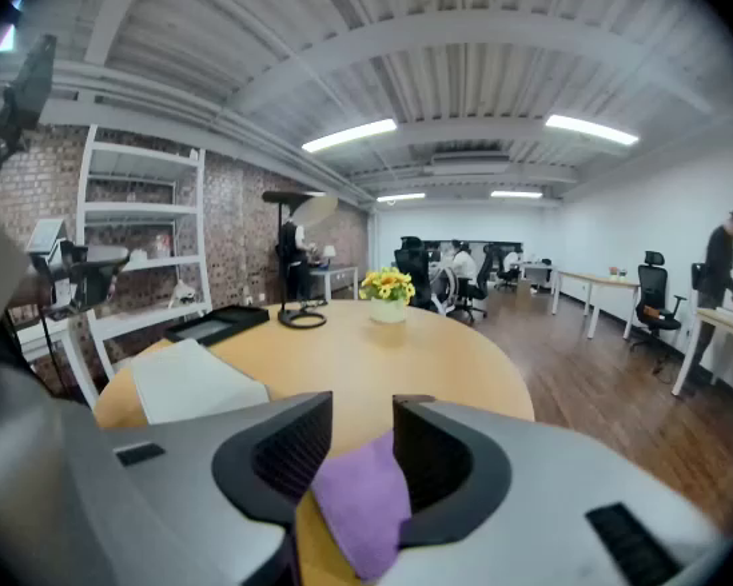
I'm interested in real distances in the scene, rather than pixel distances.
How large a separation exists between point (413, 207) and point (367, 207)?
126.1cm

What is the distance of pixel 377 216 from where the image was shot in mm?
5477

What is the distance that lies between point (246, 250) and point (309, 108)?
2101 mm

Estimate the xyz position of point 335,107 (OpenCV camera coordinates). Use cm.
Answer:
(-38.6, -242.8, 206.2)

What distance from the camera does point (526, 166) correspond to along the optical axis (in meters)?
3.018

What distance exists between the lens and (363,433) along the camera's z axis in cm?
24.2

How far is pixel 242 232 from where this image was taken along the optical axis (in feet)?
8.008

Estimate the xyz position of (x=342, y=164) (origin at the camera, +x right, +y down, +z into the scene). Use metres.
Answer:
(-0.491, -2.686, 3.786)

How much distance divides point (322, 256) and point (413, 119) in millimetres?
2687

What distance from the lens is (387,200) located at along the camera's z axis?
17.155ft

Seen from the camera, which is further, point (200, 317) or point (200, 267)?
point (200, 267)

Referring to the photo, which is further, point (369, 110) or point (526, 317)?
point (526, 317)

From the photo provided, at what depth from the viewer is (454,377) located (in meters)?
0.357

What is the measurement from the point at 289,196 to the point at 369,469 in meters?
0.704

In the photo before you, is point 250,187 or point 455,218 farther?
point 455,218

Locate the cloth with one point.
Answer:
(361, 498)

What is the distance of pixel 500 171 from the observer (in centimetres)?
317.5

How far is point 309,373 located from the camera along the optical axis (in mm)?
383
